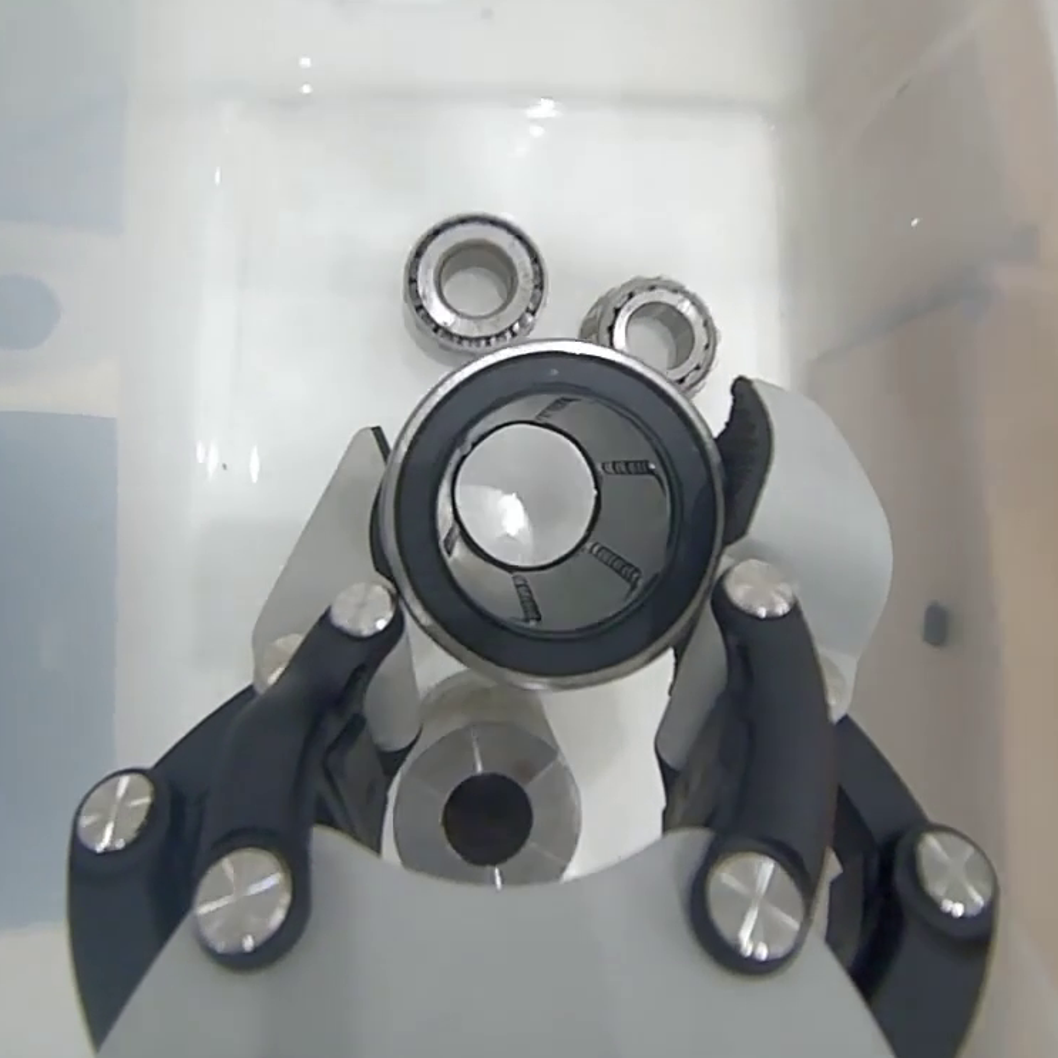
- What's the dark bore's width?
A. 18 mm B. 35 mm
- A
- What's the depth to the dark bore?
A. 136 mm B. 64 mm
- A
